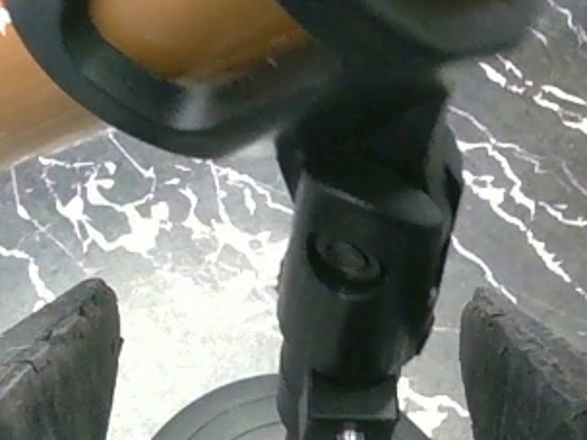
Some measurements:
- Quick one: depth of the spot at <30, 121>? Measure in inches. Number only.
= 4.3
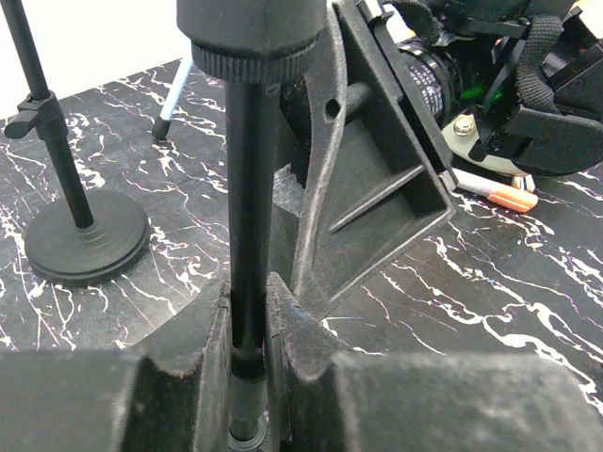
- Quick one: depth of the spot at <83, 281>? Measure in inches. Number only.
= 12.8
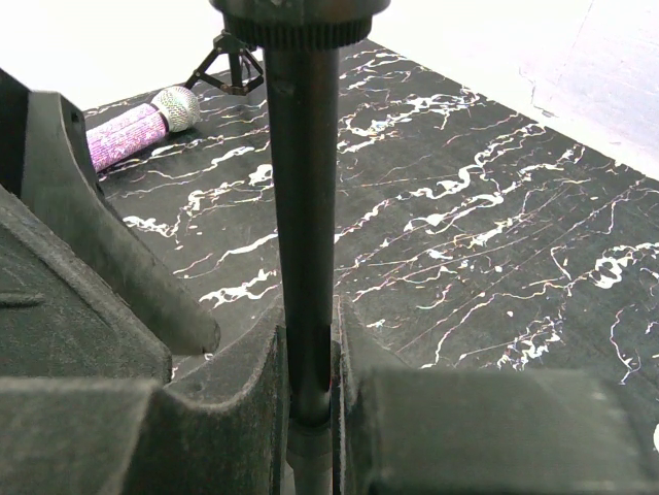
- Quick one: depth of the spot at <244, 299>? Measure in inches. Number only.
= 14.3
